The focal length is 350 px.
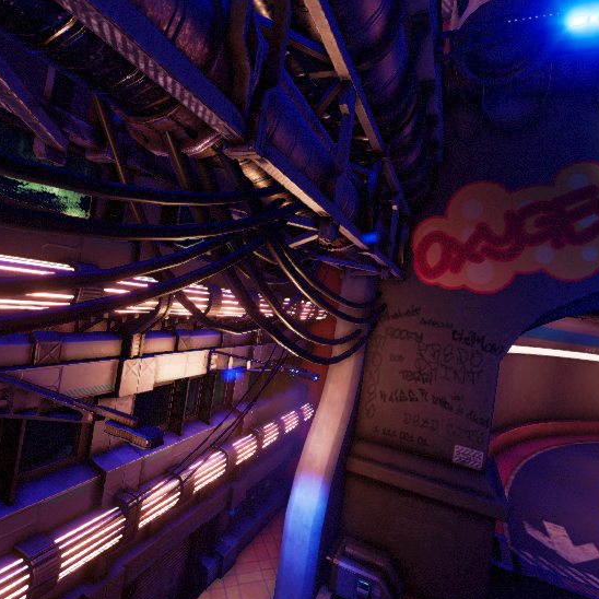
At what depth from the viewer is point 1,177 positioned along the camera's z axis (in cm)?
568

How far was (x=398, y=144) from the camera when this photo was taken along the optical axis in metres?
8.42

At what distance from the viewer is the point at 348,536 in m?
13.0

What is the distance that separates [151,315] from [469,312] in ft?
33.7

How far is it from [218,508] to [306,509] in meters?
3.01

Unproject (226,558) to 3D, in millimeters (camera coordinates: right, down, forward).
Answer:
(-2394, 8602, 11841)

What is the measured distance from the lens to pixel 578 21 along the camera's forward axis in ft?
21.8

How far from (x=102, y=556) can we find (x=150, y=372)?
380 cm

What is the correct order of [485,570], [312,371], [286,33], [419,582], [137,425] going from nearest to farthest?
[286,33], [137,425], [485,570], [419,582], [312,371]

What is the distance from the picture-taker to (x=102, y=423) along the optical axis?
7551 mm

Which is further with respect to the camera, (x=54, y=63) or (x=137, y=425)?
(x=137, y=425)

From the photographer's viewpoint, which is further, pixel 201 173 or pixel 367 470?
pixel 367 470

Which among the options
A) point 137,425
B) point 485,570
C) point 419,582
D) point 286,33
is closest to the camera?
point 286,33

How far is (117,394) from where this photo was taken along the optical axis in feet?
23.5

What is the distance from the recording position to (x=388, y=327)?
43.6ft

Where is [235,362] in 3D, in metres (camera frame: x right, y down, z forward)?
(-1.97, 1.95, 11.04)

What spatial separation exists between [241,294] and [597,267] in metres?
11.9

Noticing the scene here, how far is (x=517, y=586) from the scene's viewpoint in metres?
13.2

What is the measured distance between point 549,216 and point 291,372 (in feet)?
32.9

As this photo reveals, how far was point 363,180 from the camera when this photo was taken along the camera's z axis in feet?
42.4

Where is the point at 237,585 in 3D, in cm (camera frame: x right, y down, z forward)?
(-197, 925, 1150)

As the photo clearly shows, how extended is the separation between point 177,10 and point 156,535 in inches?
422
